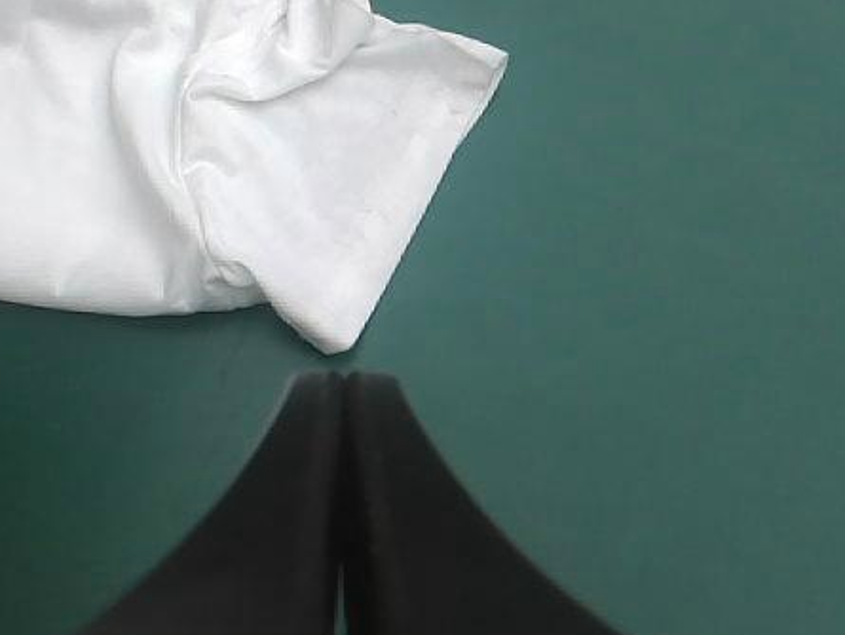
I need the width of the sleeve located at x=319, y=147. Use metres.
0.129 m
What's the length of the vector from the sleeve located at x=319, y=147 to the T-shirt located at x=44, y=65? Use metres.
0.149 m
